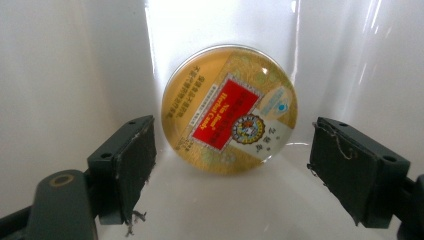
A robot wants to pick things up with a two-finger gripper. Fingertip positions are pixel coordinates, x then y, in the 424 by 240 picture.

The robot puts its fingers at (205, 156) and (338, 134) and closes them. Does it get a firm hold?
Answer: No

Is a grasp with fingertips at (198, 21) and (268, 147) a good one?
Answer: Yes

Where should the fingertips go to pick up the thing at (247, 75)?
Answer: [[154, 116], [301, 82]]

